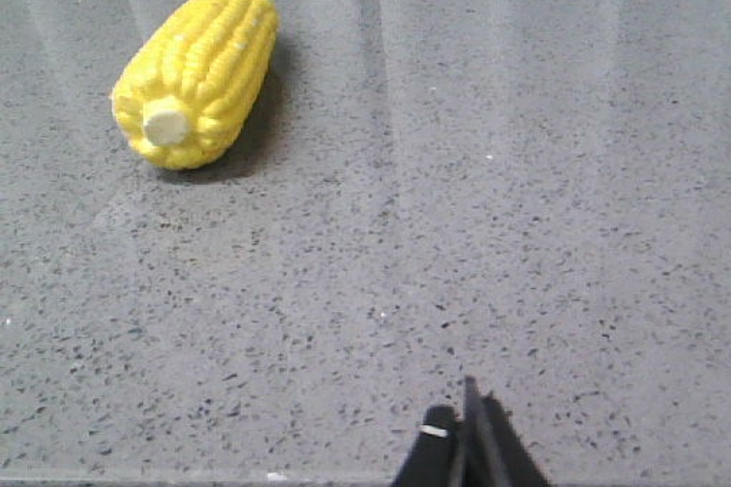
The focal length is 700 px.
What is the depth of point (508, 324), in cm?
21.0
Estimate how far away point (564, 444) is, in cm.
17.4
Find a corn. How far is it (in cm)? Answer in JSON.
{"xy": [197, 73], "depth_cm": 26.9}
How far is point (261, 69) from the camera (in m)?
0.321
